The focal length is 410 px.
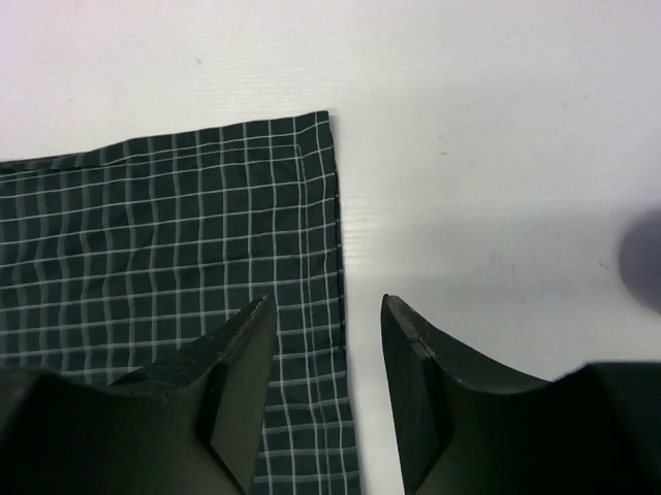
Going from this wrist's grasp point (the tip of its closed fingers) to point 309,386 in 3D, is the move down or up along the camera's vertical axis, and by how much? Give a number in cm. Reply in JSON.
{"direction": "down", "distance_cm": 7.1}

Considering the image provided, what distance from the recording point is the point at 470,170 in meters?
0.261

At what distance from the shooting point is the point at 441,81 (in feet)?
0.871

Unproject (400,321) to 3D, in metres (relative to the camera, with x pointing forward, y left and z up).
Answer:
(0.112, -0.020, -0.021)

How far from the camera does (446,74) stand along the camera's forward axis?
26.5cm

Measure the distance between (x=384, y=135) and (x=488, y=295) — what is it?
0.403ft

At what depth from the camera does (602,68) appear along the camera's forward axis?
254 millimetres

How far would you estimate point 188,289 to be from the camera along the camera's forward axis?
27.6cm

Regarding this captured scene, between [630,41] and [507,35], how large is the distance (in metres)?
0.074

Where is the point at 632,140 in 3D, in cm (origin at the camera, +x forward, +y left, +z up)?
(25.1, -19.1, 6.6)

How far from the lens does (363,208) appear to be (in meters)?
0.268

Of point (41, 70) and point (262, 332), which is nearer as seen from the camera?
point (262, 332)

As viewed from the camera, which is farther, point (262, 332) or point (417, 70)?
point (417, 70)

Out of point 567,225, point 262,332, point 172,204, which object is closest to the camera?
point 262,332

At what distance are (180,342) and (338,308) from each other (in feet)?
0.361

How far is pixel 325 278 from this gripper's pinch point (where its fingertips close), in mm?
117

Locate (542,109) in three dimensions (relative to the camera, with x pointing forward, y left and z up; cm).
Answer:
(25.7, -13.8, 8.7)

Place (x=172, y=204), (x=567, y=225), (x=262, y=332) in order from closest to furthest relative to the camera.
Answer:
(x=262, y=332)
(x=567, y=225)
(x=172, y=204)

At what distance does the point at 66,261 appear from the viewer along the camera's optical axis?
0.941 ft

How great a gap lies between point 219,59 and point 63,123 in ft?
0.412

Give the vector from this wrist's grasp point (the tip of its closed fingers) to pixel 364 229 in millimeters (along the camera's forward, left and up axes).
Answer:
(119, -24, 32)

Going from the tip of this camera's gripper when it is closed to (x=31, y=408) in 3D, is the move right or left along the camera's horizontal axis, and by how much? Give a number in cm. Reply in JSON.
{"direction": "left", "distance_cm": 2.7}

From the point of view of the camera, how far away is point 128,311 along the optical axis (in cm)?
28.0

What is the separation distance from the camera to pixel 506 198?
0.258 meters

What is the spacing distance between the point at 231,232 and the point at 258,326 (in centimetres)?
16.5

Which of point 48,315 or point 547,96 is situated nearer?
point 547,96

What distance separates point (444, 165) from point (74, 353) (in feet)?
0.936
